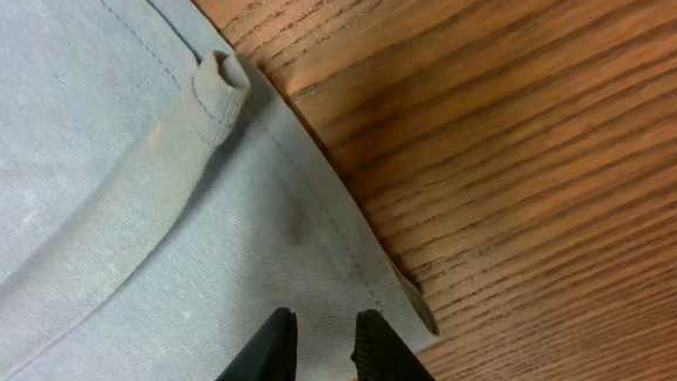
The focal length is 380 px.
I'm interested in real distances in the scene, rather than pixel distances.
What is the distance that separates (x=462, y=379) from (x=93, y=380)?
0.14 m

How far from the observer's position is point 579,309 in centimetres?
12.7

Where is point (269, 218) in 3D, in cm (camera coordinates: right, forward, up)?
(-2.2, 12.1, -0.9)

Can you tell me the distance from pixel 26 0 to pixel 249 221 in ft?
0.29

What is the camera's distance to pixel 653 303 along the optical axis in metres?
0.12

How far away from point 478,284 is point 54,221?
144mm

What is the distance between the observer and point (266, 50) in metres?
0.11

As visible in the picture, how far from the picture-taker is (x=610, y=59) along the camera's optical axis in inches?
4.09

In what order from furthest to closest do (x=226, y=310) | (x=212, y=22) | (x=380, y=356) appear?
(x=226, y=310), (x=212, y=22), (x=380, y=356)

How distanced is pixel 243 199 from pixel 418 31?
0.07m

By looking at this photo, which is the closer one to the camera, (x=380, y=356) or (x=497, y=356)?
(x=380, y=356)

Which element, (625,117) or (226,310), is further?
(226,310)

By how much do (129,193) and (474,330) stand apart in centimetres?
12.3

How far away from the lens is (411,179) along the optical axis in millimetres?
116

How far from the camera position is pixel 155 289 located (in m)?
0.13

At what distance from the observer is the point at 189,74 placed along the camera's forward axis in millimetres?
107

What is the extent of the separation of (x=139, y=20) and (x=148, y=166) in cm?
4.2

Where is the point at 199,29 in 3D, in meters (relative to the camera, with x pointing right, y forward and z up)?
(-0.039, 0.104, 0.045)

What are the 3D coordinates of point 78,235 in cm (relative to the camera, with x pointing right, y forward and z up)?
(-8.8, 12.3, -1.5)

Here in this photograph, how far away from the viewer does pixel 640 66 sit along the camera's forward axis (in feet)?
0.34

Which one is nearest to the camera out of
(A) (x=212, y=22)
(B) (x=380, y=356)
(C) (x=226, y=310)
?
(B) (x=380, y=356)

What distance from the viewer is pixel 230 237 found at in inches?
4.83
